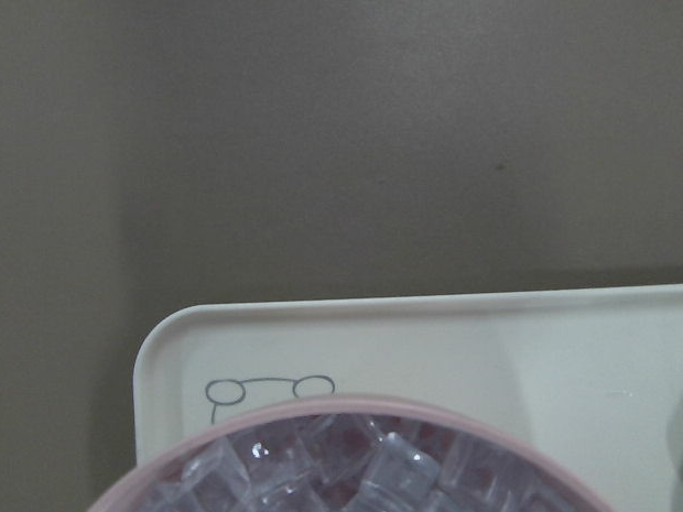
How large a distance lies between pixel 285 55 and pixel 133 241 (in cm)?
11.5

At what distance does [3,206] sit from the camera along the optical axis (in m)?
0.248

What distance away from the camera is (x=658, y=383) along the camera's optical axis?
231mm

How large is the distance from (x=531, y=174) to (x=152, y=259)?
0.601ft

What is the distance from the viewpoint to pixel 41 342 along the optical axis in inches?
9.71

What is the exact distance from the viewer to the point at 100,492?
245 millimetres

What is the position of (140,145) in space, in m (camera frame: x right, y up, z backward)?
(-0.097, 0.053, -0.245)

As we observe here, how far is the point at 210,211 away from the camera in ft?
0.798

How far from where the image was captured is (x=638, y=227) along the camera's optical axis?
23.4 cm

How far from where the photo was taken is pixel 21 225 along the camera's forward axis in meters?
0.247

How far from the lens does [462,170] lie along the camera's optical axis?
0.781ft

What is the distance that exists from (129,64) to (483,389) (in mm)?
228

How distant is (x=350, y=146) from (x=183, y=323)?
0.371 feet

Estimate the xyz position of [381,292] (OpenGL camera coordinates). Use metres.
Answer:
(0.019, -0.017, -0.239)

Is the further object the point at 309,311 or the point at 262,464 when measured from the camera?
the point at 309,311

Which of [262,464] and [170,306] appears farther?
[170,306]

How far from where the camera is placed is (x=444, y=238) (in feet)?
0.781

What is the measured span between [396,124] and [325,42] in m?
0.052

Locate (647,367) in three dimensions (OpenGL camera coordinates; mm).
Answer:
(139, -50, -231)

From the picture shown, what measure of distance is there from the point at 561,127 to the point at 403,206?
0.267ft

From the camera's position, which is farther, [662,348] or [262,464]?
[662,348]
